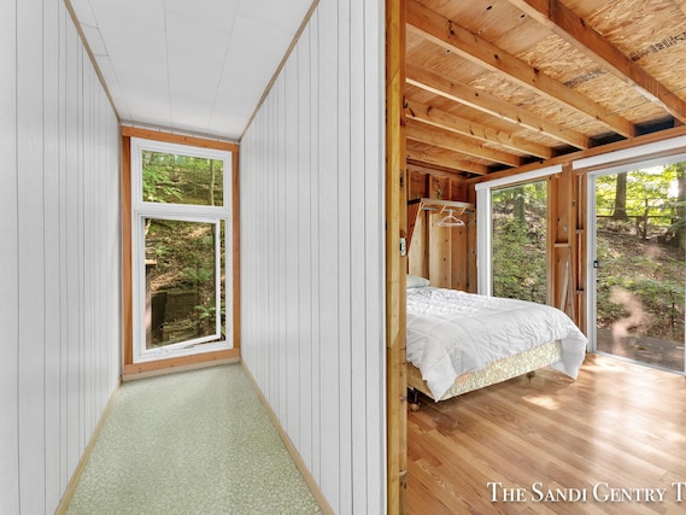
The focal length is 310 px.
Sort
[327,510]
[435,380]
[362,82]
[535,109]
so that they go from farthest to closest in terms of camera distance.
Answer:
[535,109] > [435,380] > [327,510] > [362,82]

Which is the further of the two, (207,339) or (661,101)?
(207,339)

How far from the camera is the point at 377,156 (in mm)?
1103

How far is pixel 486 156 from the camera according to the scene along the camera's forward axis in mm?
4043

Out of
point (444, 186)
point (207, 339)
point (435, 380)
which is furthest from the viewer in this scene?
point (444, 186)

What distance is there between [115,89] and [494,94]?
10.4 ft

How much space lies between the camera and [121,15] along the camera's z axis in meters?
1.73

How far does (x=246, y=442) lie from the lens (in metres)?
2.10

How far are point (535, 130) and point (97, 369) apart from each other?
4434mm

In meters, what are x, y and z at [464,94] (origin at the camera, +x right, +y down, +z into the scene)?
(1.01, -1.35, 2.52)

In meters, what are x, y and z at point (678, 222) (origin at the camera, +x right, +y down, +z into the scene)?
(3.52, -0.37, 3.09)

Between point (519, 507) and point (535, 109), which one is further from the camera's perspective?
point (535, 109)

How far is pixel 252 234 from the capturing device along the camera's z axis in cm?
298

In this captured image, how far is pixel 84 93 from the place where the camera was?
6.58 feet

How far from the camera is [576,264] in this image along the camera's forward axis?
12.8 ft

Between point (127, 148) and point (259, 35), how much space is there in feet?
6.98

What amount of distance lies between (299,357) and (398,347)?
0.92 m

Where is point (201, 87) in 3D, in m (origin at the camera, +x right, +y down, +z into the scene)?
(-1.08, -1.31, 2.45)

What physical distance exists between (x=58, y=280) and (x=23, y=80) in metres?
0.87

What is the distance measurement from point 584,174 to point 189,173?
476 centimetres

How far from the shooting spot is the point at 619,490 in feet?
5.15

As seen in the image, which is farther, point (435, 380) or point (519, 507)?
point (435, 380)

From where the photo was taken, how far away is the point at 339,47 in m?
1.37
